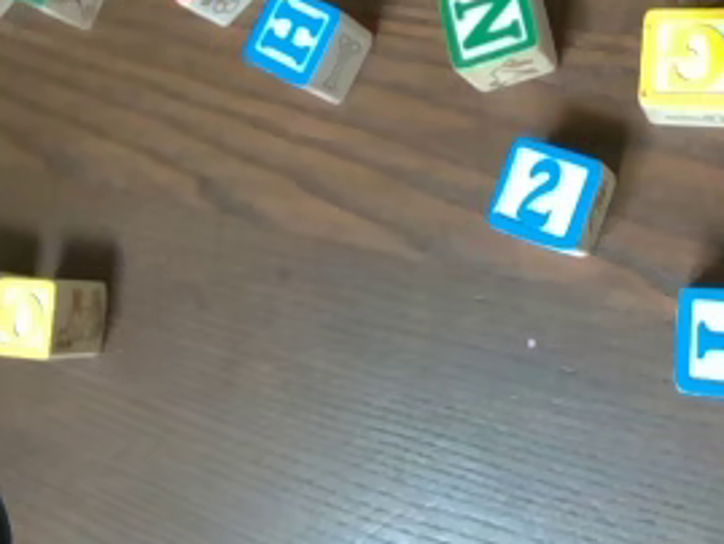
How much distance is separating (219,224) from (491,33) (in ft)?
0.446

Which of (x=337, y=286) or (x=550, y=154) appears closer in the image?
(x=550, y=154)

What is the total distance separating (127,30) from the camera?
37.3 centimetres

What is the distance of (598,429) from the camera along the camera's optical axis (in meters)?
0.286

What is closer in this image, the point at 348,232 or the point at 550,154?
the point at 550,154

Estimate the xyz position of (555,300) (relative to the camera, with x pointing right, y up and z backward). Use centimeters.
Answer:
(6.6, -0.9, -29.4)

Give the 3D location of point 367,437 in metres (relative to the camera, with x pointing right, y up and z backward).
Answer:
(0.003, -0.058, -0.320)

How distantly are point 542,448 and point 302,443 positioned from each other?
89mm

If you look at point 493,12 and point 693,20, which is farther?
point 493,12

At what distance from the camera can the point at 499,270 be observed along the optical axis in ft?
0.991

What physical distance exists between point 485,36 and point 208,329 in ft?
0.518

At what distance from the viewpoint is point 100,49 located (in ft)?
1.241

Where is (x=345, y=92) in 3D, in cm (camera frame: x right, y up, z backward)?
(-0.6, 6.8, -32.8)

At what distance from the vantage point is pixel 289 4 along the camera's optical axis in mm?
305

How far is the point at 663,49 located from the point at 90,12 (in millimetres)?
246

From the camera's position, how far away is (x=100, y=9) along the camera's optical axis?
14.94 inches

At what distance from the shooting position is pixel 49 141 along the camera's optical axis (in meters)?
0.387

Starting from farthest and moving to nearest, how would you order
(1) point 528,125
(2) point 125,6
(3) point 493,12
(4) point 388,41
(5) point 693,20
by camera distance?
1. (2) point 125,6
2. (4) point 388,41
3. (1) point 528,125
4. (3) point 493,12
5. (5) point 693,20

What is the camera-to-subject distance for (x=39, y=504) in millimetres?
379

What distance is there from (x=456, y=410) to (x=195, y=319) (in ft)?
0.367

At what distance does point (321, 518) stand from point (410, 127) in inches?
5.70

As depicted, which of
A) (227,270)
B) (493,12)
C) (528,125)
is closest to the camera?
(493,12)

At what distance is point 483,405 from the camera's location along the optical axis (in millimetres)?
303
